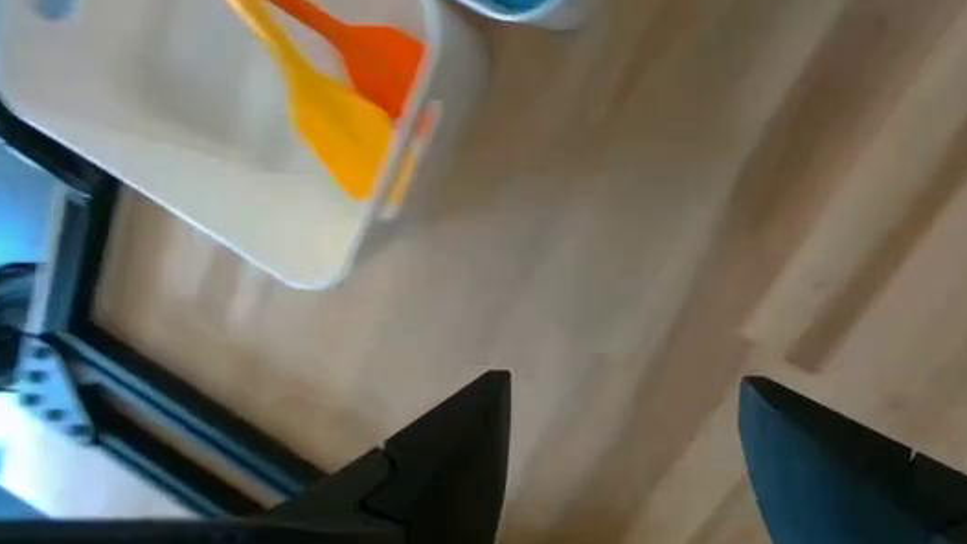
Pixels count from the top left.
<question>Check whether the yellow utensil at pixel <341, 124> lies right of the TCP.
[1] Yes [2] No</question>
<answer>[2]</answer>
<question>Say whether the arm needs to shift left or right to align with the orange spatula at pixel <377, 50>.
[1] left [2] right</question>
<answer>[1]</answer>
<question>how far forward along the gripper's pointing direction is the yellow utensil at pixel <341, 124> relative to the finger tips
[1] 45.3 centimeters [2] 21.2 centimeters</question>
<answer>[2]</answer>
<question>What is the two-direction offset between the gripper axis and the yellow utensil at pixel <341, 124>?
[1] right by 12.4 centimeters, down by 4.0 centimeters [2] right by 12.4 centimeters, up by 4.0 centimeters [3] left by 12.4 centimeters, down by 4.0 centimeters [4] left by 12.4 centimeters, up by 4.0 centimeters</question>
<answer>[4]</answer>
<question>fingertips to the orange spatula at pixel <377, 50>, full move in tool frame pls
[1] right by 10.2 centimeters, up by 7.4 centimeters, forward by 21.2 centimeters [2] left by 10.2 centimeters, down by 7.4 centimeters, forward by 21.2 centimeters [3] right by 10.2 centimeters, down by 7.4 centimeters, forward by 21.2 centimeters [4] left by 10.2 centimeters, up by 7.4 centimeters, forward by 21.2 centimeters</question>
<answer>[4]</answer>
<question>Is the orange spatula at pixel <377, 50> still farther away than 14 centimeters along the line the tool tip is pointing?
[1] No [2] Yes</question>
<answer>[2]</answer>
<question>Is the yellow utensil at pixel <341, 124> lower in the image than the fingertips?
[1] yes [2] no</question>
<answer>[2]</answer>
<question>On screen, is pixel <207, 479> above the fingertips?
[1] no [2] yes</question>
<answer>[1]</answer>
